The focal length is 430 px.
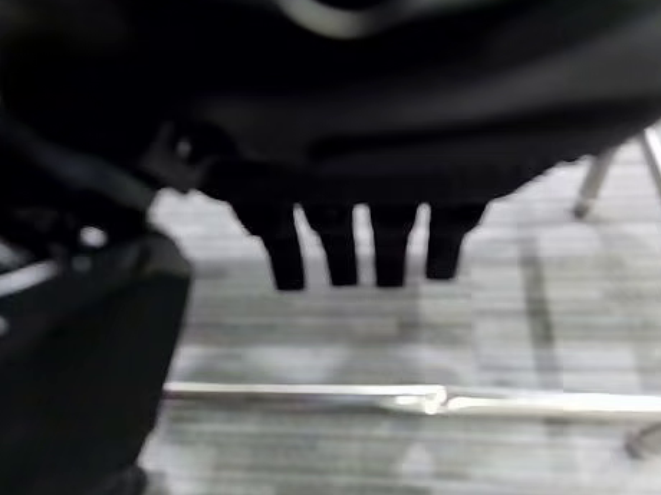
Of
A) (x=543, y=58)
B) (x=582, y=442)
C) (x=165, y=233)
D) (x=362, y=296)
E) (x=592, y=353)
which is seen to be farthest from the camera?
(x=362, y=296)

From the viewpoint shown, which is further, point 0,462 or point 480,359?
point 480,359

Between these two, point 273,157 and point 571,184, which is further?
point 571,184

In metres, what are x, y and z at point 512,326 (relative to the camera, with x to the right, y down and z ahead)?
(0.260, 0.111, 0.586)

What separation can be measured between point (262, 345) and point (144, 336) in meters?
0.617

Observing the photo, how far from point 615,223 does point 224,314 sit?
2.096ft

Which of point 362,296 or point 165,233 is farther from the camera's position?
point 362,296

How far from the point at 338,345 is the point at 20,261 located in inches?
23.25

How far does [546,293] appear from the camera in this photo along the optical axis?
603 millimetres

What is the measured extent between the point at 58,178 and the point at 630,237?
0.750 m

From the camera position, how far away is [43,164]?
0.232 ft

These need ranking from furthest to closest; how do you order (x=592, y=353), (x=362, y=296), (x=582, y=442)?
(x=362, y=296)
(x=592, y=353)
(x=582, y=442)

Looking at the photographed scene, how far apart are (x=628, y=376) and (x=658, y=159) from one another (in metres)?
0.269

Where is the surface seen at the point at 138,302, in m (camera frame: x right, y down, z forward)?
(-0.028, 0.008, 0.068)

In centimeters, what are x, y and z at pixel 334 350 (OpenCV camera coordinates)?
(0.8, 15.2, 63.2)

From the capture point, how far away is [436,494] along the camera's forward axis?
0.472 metres

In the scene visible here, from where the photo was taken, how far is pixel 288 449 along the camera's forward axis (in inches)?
21.54

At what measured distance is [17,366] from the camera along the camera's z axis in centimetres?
6.2

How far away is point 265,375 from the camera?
0.636m

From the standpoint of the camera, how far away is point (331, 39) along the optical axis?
0.056 m

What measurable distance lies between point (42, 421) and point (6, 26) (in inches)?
1.99

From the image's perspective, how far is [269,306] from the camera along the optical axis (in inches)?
27.99

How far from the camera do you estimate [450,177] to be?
6.7 cm
